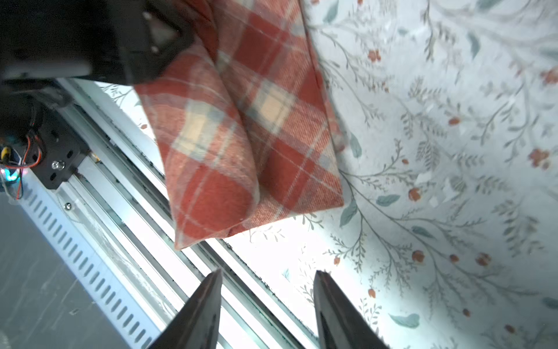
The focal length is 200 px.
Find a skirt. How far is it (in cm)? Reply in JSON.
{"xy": [241, 136], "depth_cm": 16.6}
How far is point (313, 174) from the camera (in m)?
0.204
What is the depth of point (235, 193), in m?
0.154
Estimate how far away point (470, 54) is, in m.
0.209
